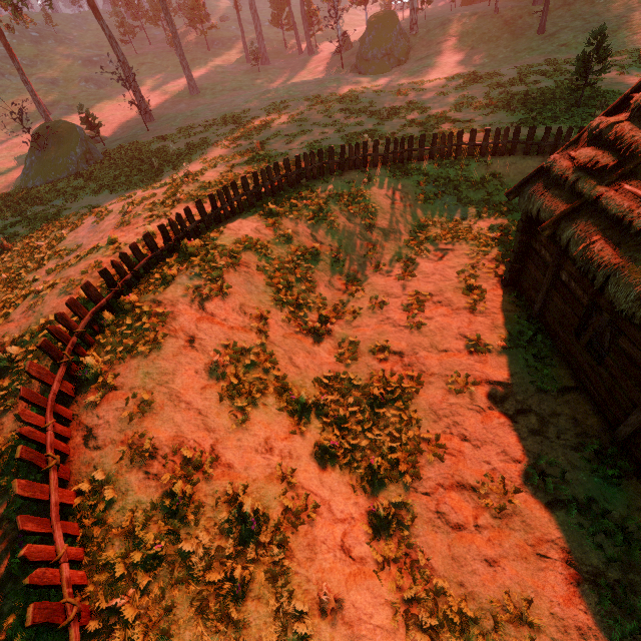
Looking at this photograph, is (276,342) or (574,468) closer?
(574,468)

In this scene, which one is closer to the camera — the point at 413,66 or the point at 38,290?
the point at 38,290

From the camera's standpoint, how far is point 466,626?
557 centimetres

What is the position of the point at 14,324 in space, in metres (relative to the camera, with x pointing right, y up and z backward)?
(-9.56, -0.11, -10.02)

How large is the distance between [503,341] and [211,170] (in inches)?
638

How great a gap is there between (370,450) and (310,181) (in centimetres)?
1278

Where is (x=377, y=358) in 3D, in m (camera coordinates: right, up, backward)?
(1.78, -1.18, -10.10)

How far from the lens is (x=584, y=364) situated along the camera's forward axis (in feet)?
26.7

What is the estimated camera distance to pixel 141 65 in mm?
54625

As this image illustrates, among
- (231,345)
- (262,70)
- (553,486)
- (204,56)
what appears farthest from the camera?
(204,56)

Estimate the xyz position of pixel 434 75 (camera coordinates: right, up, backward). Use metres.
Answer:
(11.24, 24.22, -31.70)

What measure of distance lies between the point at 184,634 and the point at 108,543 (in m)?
1.97

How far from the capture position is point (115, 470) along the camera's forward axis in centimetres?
627

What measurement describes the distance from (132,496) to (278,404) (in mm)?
3689

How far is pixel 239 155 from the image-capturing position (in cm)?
2305

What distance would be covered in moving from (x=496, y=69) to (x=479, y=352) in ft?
105

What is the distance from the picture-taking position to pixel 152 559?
5.49m

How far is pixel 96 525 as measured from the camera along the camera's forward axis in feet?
18.9

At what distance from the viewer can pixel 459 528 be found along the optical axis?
663 centimetres

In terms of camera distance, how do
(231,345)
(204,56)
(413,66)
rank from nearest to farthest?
(231,345), (413,66), (204,56)

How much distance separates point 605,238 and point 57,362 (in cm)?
1226

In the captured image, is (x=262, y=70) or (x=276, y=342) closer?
(x=276, y=342)

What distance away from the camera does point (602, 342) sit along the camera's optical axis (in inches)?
301
